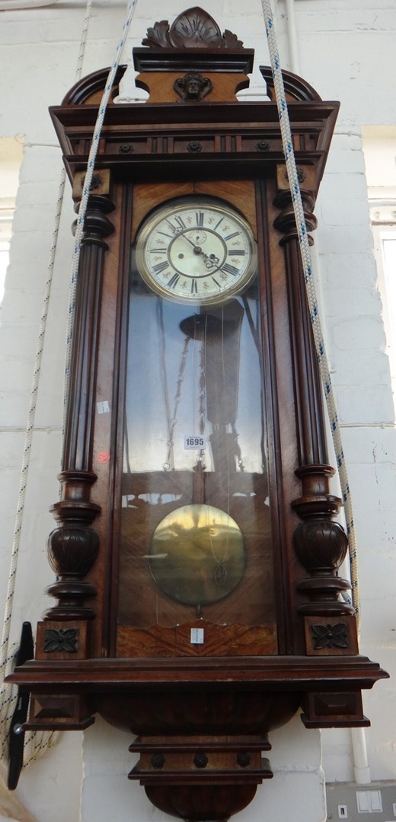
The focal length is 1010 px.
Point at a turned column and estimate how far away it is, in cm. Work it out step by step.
Location: (313, 447)
Edge pixels: (283, 171), (329, 645)
Size in pixels = sqrt((329 - 283)**2 + (645 - 171)**2) = 476 px
Real size ~ 65.0 cm
Depth = focal length * real size / size in pixels = 1010 * 65.0 / 476 = 137.9 cm
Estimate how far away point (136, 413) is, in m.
1.46
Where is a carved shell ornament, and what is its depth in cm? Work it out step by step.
Location: (190, 33)
Edge pixels: (148, 32), (235, 34)
Size in pixels = sqrt((235 - 148)**2 + (34 - 32)**2) = 87 px
Real size ~ 14.2 cm
Depth = focal length * real size / size in pixels = 1010 * 14.2 / 87 = 164.9 cm
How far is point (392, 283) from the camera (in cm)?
207.1
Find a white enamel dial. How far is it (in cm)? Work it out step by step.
Location: (196, 250)
Edge pixels: (135, 246), (255, 256)
Size in pixels = sqrt((255 - 135)**2 + (256 - 246)**2) = 120 px
Real size ~ 18.2 cm
Depth = focal length * real size / size in pixels = 1010 * 18.2 / 120 = 153.2 cm
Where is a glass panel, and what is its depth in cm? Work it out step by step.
Location: (194, 466)
Edge pixels: (190, 306), (194, 616)
Size in pixels = sqrt((194 - 190)**2 + (616 - 306)**2) = 310 px
Real size ~ 44.2 cm
Depth = focal length * real size / size in pixels = 1010 * 44.2 / 310 = 144.0 cm
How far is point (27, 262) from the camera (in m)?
1.89
